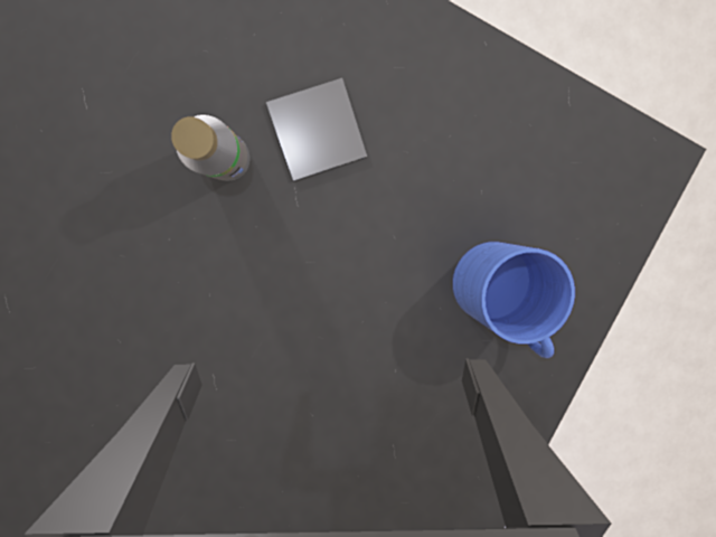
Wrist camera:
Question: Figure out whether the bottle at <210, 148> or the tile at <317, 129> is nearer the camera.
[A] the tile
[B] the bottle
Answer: B

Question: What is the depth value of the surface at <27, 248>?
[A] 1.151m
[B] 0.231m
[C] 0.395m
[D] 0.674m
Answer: C

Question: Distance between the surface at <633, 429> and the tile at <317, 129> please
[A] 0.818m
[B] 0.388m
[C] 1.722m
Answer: C

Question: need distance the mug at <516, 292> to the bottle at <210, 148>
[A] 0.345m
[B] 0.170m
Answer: A

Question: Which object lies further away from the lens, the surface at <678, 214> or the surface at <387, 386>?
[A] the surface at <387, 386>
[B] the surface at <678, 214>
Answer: B

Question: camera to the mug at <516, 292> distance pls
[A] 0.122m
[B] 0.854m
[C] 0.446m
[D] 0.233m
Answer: C

